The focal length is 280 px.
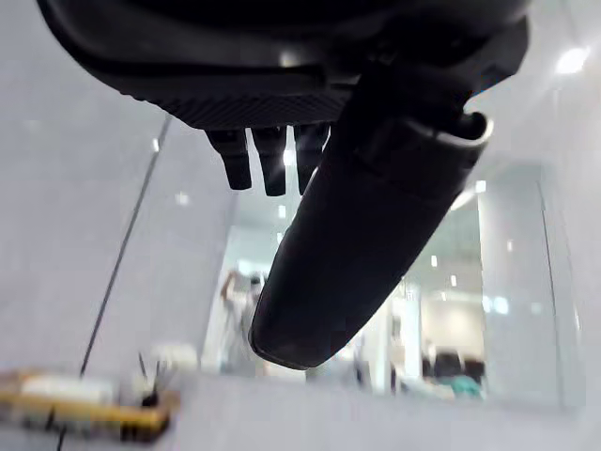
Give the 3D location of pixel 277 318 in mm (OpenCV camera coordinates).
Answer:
(-10, 24, 80)

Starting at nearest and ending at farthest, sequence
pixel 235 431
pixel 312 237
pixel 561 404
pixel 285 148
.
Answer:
pixel 312 237 → pixel 285 148 → pixel 235 431 → pixel 561 404

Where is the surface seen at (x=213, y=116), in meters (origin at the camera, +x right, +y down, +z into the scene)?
(-0.024, -0.028, 0.069)

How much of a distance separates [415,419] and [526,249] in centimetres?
76.2

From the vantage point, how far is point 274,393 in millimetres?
868

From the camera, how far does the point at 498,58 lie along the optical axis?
4.6 cm

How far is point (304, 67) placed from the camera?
49 mm

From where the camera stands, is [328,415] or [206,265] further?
[206,265]

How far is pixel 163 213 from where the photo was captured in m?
1.000

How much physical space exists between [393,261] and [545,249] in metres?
1.352

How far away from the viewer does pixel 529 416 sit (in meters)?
0.935

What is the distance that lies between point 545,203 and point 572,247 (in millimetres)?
191

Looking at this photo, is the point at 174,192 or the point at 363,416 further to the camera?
the point at 174,192

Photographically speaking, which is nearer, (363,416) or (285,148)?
(285,148)

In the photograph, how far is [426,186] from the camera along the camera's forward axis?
52 millimetres

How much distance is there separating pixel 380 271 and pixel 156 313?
1.055m

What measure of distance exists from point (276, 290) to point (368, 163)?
0.139 ft

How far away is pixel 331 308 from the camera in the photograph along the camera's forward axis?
0.073 metres

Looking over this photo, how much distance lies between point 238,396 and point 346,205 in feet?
3.105

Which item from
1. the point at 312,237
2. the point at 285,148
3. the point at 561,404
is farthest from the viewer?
the point at 561,404

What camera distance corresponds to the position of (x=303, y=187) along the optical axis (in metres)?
0.135

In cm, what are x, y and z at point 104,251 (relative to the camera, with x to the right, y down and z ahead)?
(-62.5, 4.8, 85.5)

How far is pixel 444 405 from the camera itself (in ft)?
3.105
